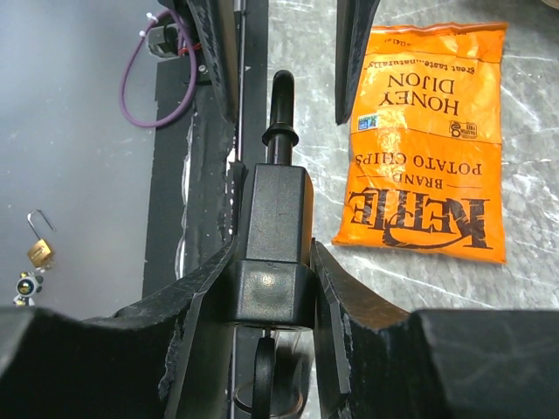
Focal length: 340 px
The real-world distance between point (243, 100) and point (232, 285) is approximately 408 mm.
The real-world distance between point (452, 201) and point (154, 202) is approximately 359 mm.
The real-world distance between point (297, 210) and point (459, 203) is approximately 302 mm.
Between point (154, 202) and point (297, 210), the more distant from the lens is point (154, 202).
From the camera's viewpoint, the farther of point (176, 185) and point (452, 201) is point (176, 185).
